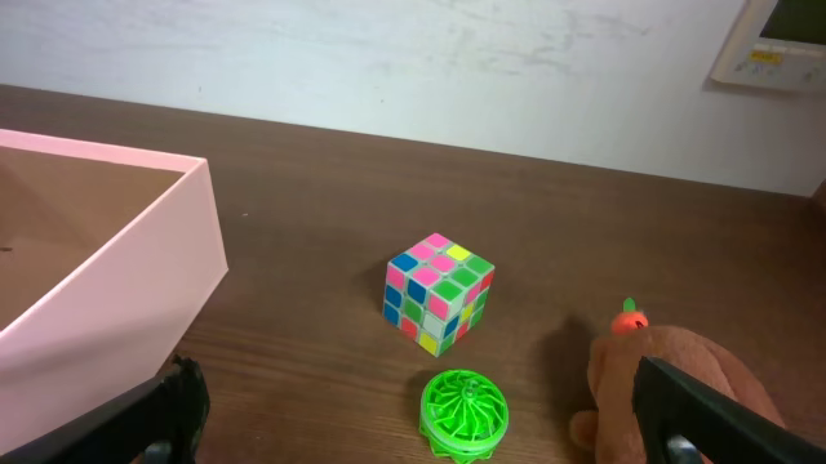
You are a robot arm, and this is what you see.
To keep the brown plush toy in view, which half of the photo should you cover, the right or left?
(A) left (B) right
(A)
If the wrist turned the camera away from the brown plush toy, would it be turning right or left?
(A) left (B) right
(A)
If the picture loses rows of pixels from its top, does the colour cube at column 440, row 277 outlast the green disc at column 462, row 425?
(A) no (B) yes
(A)
